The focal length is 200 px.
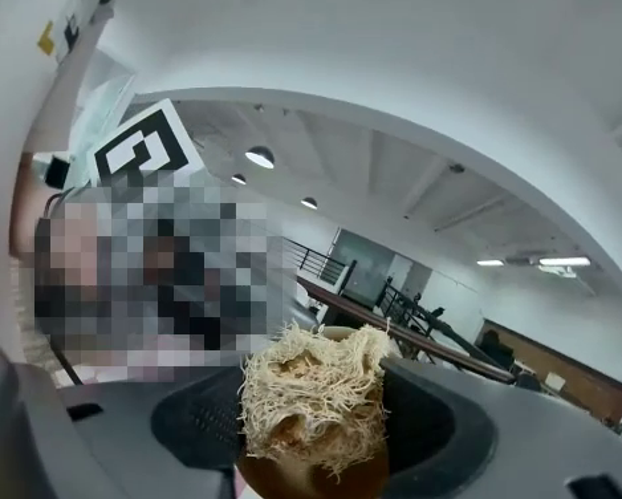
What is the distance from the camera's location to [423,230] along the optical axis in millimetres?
5987

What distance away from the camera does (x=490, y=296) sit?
5.250 meters

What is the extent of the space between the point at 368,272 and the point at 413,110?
606.9cm

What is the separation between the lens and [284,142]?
5.353 meters

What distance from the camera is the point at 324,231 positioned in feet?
22.564

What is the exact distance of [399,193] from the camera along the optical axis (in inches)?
206.43

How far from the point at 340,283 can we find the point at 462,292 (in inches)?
163.50

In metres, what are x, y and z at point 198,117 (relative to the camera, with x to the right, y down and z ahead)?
(-3.347, -3.921, 4.991)

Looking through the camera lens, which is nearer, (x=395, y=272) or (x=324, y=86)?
(x=324, y=86)

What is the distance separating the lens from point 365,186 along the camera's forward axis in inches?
234.37

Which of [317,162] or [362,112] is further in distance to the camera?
[317,162]

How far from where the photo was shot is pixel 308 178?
6.998 metres

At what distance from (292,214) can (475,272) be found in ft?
21.860

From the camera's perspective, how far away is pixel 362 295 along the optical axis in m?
6.781

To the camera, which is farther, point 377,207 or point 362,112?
point 377,207

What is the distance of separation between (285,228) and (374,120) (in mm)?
6190

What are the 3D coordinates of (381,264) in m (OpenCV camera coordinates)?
(2.396, 0.508, 6.574)

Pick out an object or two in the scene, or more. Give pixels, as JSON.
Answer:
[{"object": "bowl", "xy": [308, 487]}]
